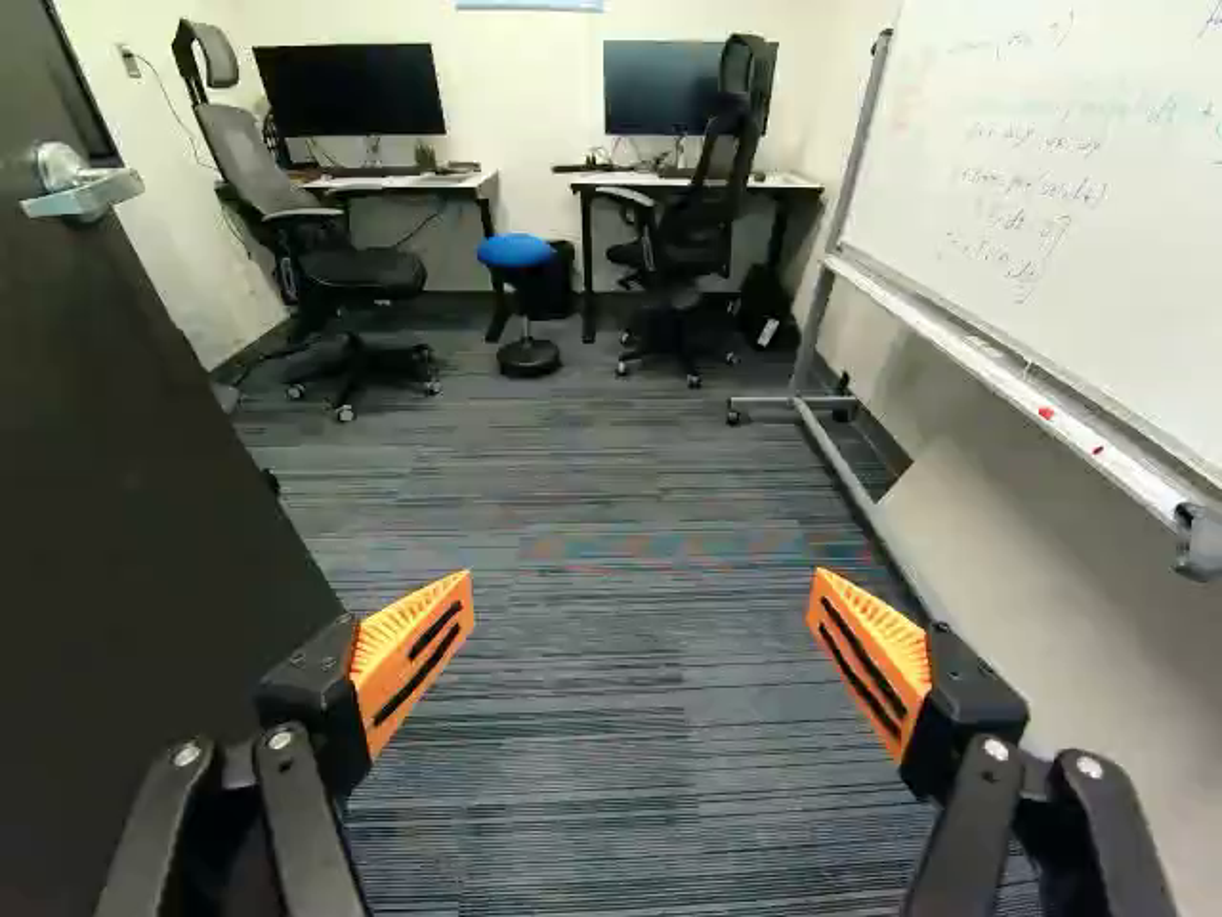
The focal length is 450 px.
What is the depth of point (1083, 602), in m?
0.84
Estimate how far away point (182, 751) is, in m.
0.10
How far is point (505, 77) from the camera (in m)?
2.34
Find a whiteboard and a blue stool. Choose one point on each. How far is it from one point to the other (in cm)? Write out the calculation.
Whiteboard: pixel (1041, 180), depth ≈ 79.3 cm
Blue stool: pixel (516, 256), depth ≈ 189.1 cm
Difference across the image ≈ 127.0 cm
Depth difference = 189.1 − 79.3 = 109.8 cm
Straight-line distance = √(difference across the image² + depth difference²) = √(127.0² + 109.8²) = 167.9 cm
